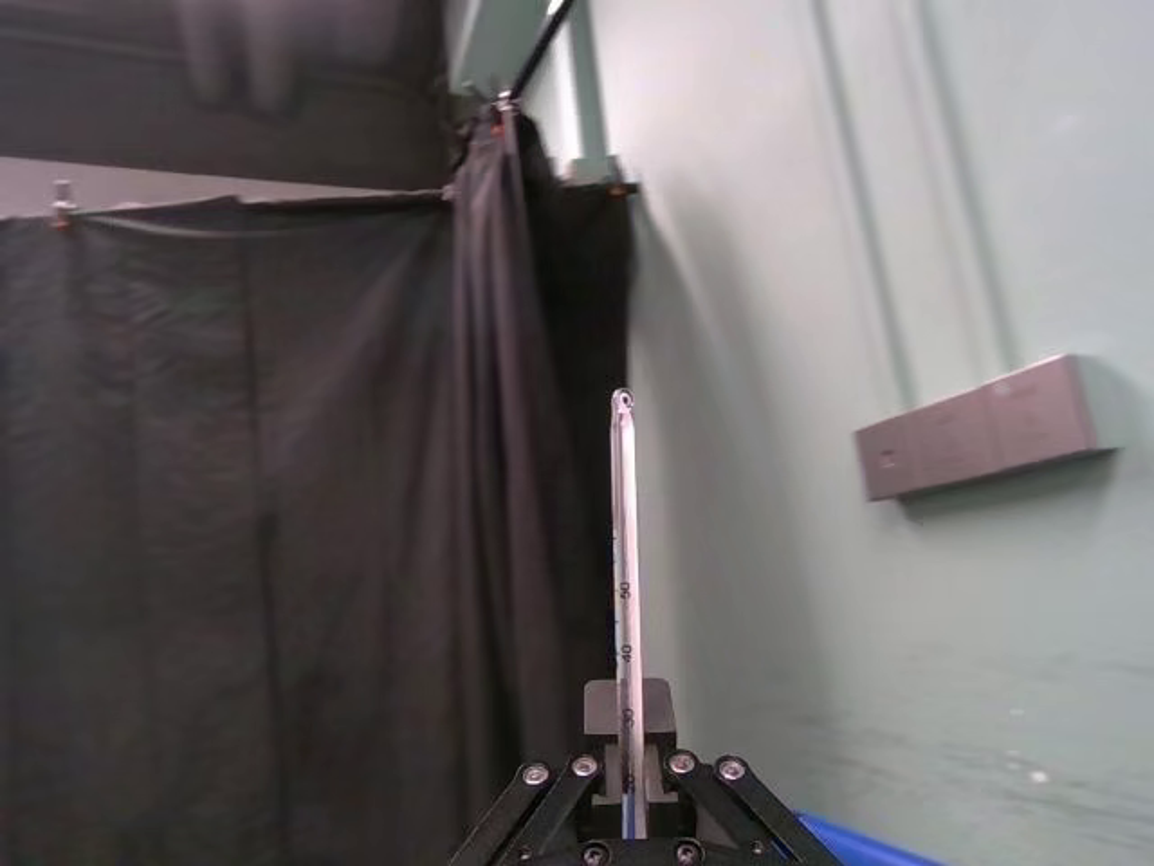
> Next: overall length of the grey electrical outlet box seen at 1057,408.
0.26 m
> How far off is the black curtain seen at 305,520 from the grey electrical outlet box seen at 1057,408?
1.06 m
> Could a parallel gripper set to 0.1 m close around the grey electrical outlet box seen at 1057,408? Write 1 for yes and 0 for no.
1
